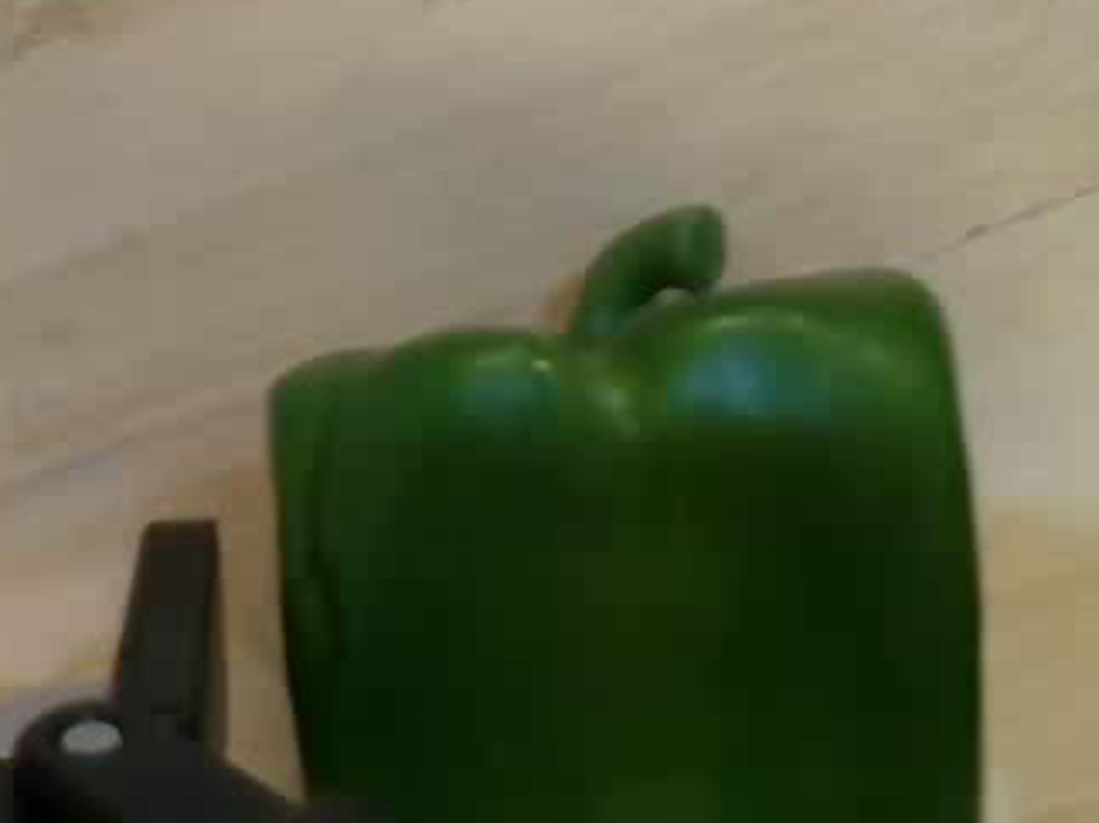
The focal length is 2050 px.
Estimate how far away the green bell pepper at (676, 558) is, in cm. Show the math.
True span: about 6.3 cm
Edges: (285, 581), (975, 542)
Span in pixels = sqrt((975 - 285)^2 + (581 - 542)^2) = 691 px
Distance = focal length * true span / span in pixels = 2050 * 6.3 / 691 = 18.7 cm
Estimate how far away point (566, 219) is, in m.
0.234
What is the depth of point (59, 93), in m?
0.246
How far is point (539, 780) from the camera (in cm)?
18.6
